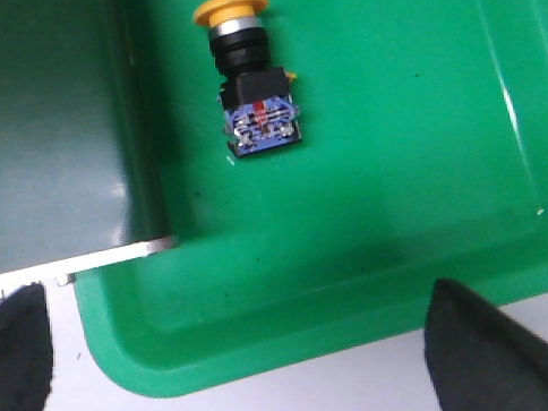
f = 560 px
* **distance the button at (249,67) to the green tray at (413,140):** 9.8 cm
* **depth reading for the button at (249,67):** 26.5 cm
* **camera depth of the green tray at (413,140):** 30.1 cm
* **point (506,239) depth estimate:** 30.1 cm
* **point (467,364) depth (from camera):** 9.7 cm
